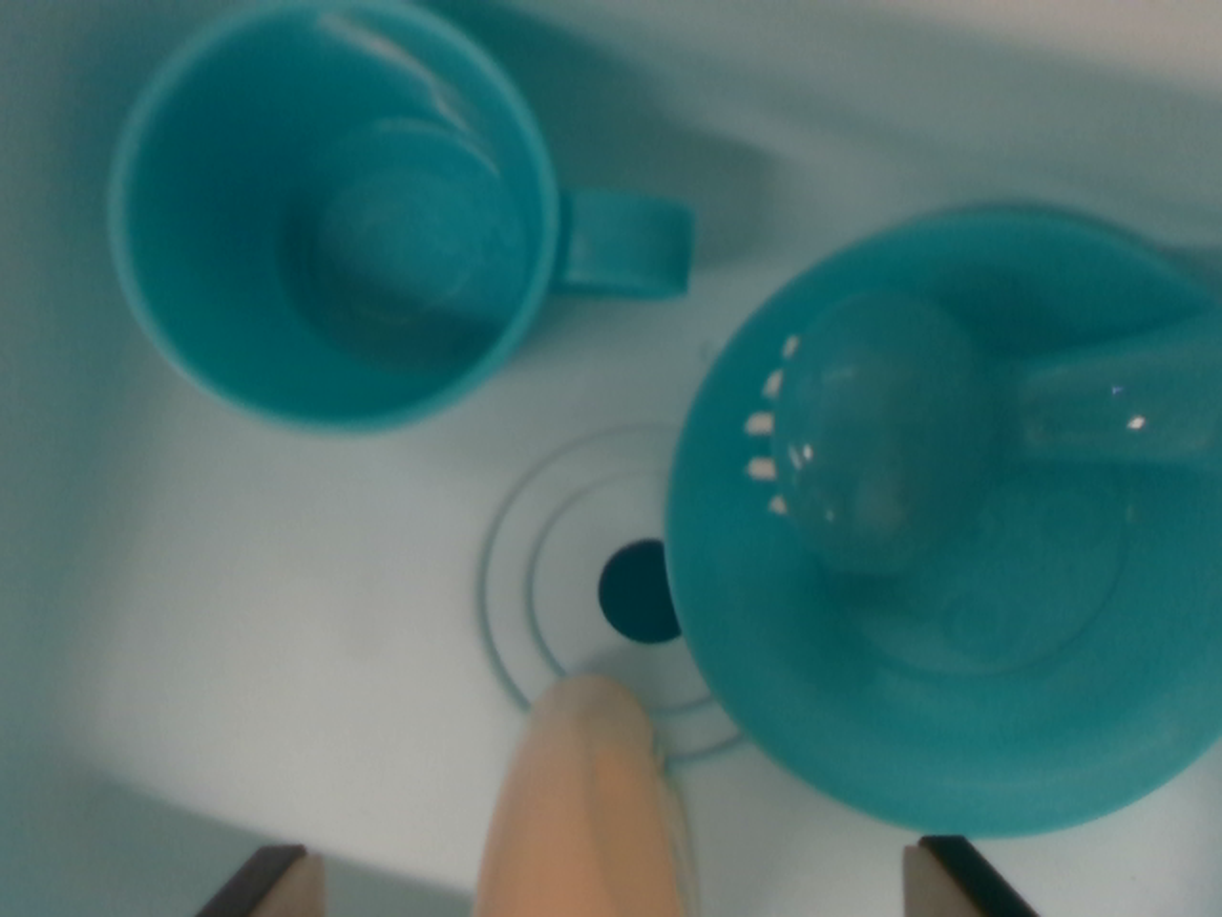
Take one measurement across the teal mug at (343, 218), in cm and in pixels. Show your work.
Physical size ≈ 5.8 cm
Endpoints: (158, 73), (511, 350)
Apparent size = √((511 − 158)² + (350 − 73)²) = 449 px
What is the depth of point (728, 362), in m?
0.184
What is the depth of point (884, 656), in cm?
19.1
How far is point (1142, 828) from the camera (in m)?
0.195
